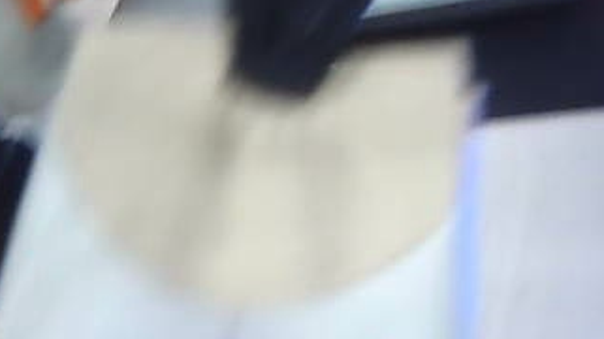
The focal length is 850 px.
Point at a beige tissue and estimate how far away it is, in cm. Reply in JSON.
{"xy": [270, 177], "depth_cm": 9.1}
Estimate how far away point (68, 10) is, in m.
0.495
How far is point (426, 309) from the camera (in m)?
0.086
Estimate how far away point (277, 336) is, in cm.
8.3
